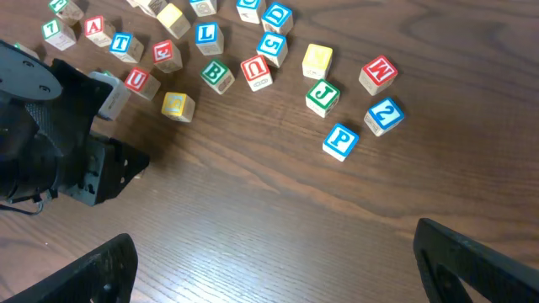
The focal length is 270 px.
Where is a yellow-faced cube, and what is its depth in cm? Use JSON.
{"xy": [317, 61], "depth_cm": 33.3}
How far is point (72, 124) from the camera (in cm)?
26.1
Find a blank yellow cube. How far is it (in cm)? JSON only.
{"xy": [171, 17], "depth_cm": 38.4}
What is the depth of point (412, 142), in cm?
32.4
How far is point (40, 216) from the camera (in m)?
0.390
